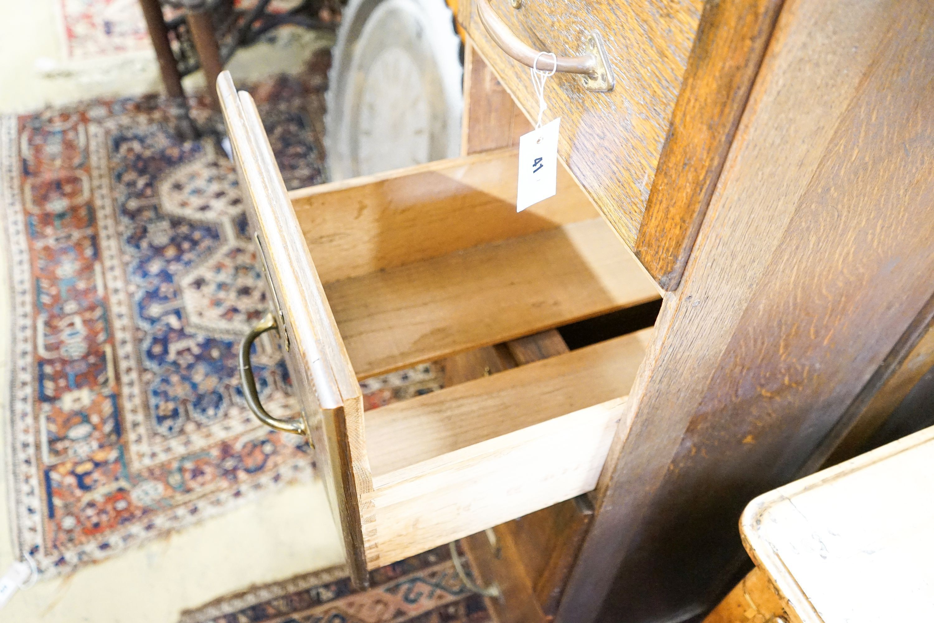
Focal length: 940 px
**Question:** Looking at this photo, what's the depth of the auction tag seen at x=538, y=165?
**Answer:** 61.2 centimeters.

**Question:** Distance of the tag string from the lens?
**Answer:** 61.1 centimeters.

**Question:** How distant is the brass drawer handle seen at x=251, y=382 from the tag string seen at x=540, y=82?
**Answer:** 34.0 centimeters.

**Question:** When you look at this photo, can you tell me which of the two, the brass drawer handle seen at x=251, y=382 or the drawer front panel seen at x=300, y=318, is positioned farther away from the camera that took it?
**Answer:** The brass drawer handle.

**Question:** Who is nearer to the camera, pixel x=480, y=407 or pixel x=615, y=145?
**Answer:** Pixel x=615, y=145.

